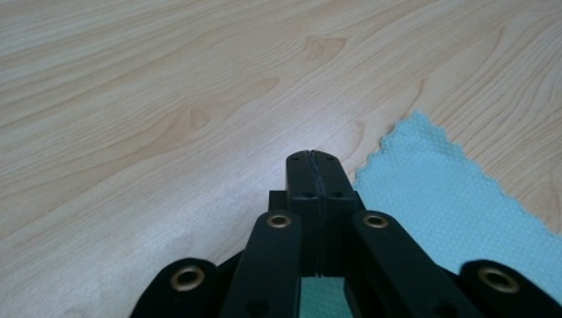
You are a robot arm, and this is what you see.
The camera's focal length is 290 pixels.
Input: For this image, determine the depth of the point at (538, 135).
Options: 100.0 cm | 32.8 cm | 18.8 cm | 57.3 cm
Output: 18.8 cm
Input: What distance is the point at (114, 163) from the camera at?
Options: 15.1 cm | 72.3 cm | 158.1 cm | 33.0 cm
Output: 15.1 cm
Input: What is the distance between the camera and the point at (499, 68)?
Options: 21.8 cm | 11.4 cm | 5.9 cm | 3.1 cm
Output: 21.8 cm
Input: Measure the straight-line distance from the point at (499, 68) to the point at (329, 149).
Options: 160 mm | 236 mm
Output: 160 mm
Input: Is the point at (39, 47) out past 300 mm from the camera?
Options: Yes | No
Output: No
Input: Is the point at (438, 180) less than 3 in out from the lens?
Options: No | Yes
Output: No
